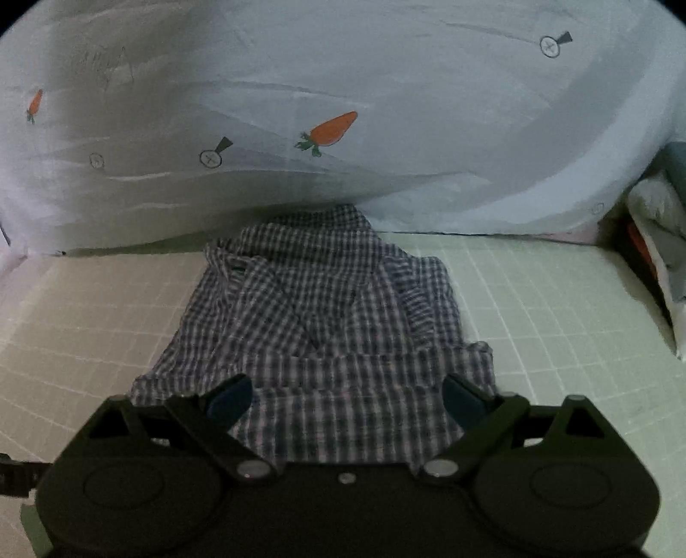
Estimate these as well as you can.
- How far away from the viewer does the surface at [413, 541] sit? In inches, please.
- approx. 1.5 in
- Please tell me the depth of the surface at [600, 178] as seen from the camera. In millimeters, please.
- approx. 363 mm
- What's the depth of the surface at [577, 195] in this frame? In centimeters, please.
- approx. 39.5 cm
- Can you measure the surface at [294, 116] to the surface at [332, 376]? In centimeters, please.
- approx. 27.0 cm
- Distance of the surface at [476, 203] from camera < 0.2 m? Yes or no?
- no
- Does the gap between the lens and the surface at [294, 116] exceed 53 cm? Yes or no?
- no
